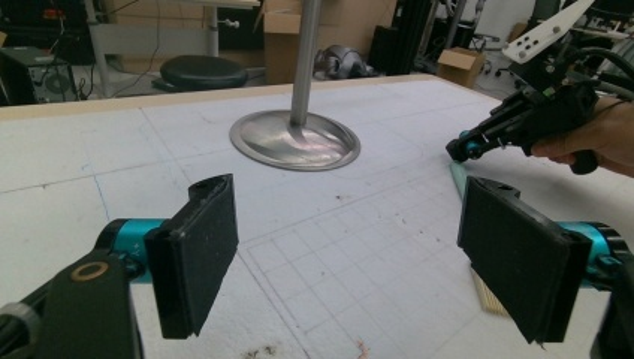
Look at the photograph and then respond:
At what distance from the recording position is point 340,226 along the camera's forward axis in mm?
253

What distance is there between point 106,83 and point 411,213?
183.7 cm

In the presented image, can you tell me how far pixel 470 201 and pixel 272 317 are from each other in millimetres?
130

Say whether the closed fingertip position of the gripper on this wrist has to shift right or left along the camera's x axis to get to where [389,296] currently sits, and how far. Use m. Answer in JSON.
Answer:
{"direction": "right", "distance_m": 0.036}

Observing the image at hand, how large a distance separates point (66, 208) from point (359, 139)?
29.1cm

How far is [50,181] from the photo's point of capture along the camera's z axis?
0.25 m

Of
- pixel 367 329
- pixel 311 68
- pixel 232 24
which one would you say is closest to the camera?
pixel 367 329

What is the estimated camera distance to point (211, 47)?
5.947ft

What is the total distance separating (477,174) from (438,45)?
3707 mm

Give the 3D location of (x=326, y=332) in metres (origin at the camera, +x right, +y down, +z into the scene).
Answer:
(0.006, 0.085, 0.178)

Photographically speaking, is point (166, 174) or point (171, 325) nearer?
point (171, 325)

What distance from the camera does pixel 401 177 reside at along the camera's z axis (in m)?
0.33

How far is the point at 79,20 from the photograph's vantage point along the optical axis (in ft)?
6.21

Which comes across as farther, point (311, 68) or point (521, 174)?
point (521, 174)

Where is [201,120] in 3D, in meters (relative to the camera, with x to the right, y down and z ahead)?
(-0.133, -0.067, 0.375)

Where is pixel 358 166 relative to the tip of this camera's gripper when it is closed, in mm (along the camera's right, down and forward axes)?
(34, -19, 226)

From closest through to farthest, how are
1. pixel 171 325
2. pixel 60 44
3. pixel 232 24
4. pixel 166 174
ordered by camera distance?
pixel 171 325, pixel 166 174, pixel 60 44, pixel 232 24

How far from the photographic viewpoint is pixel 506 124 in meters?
0.33

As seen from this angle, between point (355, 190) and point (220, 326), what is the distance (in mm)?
169

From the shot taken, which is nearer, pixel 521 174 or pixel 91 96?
pixel 521 174

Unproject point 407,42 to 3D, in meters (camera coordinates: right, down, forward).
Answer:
(0.696, -1.028, 2.444)

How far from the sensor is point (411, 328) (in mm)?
187

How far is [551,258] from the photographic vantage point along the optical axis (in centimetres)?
6.6

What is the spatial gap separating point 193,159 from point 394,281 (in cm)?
20.8

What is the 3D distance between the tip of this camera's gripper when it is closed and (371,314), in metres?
0.11

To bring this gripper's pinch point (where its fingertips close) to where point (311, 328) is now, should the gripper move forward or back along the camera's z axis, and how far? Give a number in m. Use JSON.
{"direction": "forward", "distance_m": 0.066}

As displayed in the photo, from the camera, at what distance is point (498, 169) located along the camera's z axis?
37.8 centimetres
